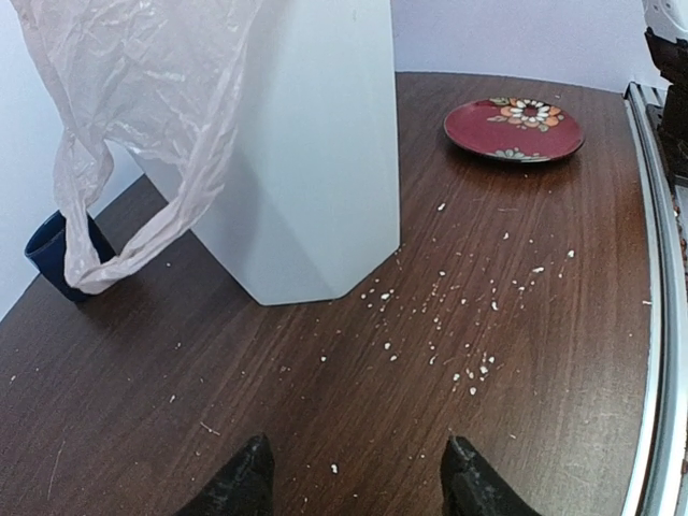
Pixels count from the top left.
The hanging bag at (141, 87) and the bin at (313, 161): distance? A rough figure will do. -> Around 96 mm
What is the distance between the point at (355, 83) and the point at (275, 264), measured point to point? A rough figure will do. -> Around 122 mm
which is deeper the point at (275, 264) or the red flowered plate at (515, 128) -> The red flowered plate at (515, 128)
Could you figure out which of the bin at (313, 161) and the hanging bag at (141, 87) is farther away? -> The bin
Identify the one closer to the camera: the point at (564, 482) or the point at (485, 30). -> The point at (564, 482)
